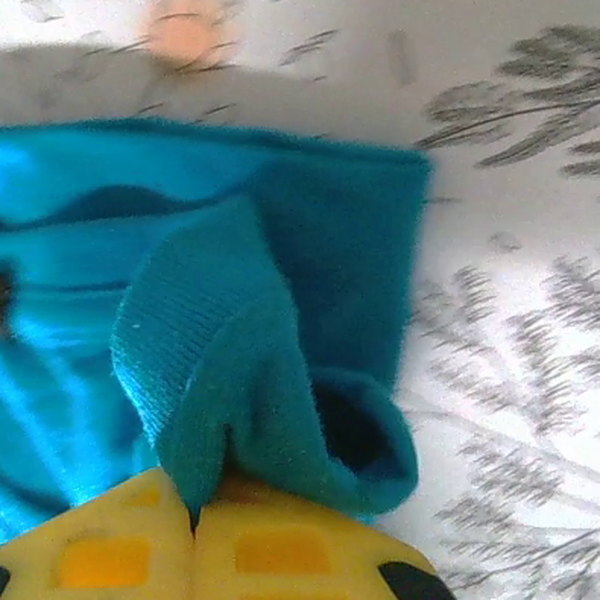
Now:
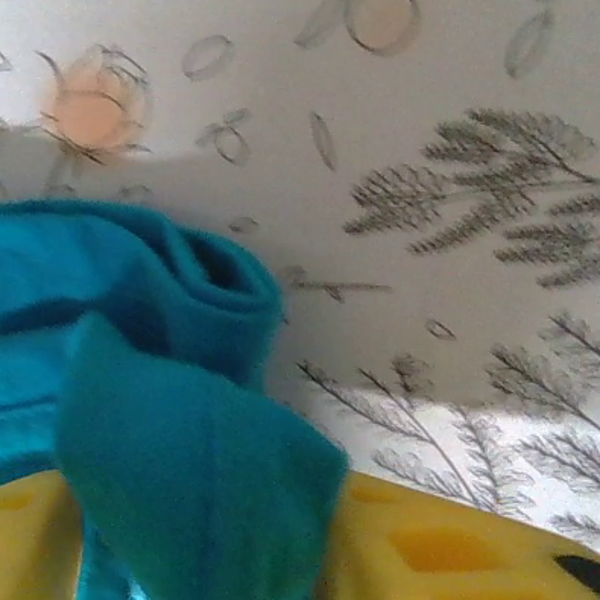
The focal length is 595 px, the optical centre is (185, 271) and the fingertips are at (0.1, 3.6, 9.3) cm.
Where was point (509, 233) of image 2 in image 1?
[579, 146]
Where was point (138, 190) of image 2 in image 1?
[226, 106]
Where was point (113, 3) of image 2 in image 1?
out of view
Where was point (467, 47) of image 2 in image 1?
out of view
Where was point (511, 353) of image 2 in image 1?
[574, 265]
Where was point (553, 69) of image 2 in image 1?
out of view
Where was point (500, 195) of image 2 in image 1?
[573, 110]
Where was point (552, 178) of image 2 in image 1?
out of view
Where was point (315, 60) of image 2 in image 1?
out of view
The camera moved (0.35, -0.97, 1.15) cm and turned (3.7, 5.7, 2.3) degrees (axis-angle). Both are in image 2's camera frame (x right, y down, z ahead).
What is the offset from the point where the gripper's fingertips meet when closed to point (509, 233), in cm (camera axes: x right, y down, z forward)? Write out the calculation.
In image 1: (579, 146)
Lens distortion: small
Without the rotation = (579, 146) rotated by (-3.7, -5.7, -2.3) degrees = (491, 178)
Disparity in y = 178 - 233 = -55 px
Pixels from centre = 178 - 271 = -93 px
Depth = (focal length * move down - pixels from centre * move ahead) / disparity = (595 * (-0.97) - (-93) * 1.15) / (-55) = (-577.15 - (-106.95)) / (-55) = -470.2 / (-55) = 8.5 cm
Right of the camera = (x - centre x) * depth / focal length = (509 - 185) * 8.5 / 595 = 4.6 cm
Down from the camera = (y - centre y) * depth / focal length = (233 - 271) * 8.5 / 595 = -0.5 cm
From the fingertips = (right, down, depth) - fingertips = (4.6, -0.5, 8.5) - (0.1, 3.6, 9.3) = (4.5, -4.1, -0.8) cm
Between the fingers? no
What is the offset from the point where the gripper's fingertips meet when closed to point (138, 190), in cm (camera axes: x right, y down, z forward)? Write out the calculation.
In image 1: (226, 106)
Lens distortion: small
Without the rotation = (226, 106) rotated by (-3.7, -5.7, -2.3) degrees = (161, 147)
Disparity in y = 147 - 190 = -43 px
Pixels from centre = 147 - 271 = -124 px
Depth = (focal length * move down - pixels from centre * move ahead) / disparity = (595 * (-0.97) - (-124) * 1.15) / (-43) = (-577.15 - (-142.6)) / (-43) = -434.55 / (-43) = 10.1 cm
Right of the camera = (x - centre x) * depth / focal length = (138 - 185) * 10.1 / 595 = -0.8 cm
Down from the camera = (y - centre y) * depth / focal length = (190 - 271) * 10.1 / 595 = -1.4 cm
From the fingertips = (right, down, depth) - fingertips = (-0.8, -1.4, 10.1) - (0.1, 3.6, 9.3) = (-0.9, -5.0, 0.8) cm
Between the fingers? no
